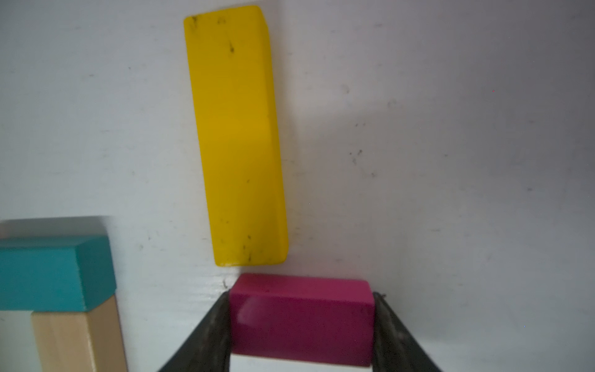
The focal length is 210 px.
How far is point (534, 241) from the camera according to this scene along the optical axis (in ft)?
0.29

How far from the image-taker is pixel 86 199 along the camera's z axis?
9.7 centimetres

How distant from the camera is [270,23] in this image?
83 mm

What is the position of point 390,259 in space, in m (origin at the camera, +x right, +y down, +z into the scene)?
(0.042, 0.031, 0.093)

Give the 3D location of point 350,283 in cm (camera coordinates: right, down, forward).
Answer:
(2.3, 4.0, 9.2)

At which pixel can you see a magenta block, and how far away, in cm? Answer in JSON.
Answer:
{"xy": [301, 318], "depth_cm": 7.9}

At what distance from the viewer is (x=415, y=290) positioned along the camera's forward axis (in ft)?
0.31

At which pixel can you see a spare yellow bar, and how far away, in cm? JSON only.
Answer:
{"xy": [236, 138], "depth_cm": 7.8}

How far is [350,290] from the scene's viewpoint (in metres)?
0.09

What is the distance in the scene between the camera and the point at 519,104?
81mm

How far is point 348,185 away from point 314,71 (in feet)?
0.15

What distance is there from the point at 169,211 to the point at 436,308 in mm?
128

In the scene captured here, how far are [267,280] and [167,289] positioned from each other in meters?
0.05

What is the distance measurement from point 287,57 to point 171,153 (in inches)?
2.46

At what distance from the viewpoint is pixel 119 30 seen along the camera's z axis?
0.09 metres

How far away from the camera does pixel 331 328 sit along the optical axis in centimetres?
7.9
